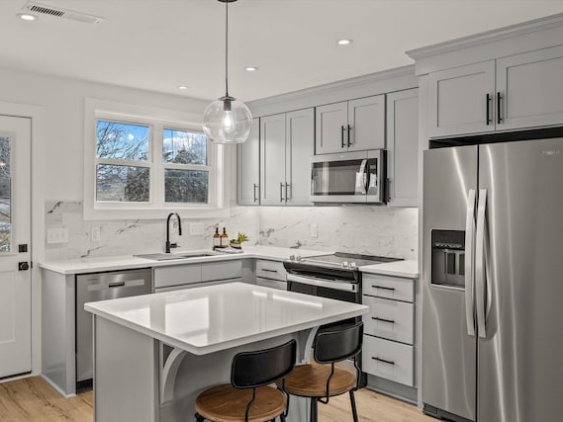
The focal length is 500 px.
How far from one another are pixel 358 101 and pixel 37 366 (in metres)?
3.37

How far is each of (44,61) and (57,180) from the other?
0.96m

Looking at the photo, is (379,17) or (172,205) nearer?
(379,17)

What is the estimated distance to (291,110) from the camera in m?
4.69

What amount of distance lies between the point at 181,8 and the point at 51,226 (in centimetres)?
229

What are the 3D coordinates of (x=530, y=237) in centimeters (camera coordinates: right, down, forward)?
(136, 15, 273)

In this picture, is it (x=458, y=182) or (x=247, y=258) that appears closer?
(x=458, y=182)

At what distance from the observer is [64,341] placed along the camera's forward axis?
3564mm

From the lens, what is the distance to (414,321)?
3397 millimetres

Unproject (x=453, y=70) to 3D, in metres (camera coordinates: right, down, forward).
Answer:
(1.10, -0.90, 3.18)

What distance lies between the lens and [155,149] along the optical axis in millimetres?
4750

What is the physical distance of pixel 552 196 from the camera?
8.70 feet

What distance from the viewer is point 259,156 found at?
5.04 meters

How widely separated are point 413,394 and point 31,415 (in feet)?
8.40

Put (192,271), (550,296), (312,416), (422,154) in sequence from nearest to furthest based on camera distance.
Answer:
(312,416)
(550,296)
(422,154)
(192,271)

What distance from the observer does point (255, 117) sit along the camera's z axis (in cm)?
507

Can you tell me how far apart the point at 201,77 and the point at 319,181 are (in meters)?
1.33

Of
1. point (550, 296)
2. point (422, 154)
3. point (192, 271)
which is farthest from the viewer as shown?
point (192, 271)

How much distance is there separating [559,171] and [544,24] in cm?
83

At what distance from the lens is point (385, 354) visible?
11.7 feet

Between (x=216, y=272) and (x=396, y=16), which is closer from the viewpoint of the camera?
(x=396, y=16)

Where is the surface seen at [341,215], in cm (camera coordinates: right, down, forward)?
(57, 5, 466)

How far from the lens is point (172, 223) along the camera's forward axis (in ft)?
15.8
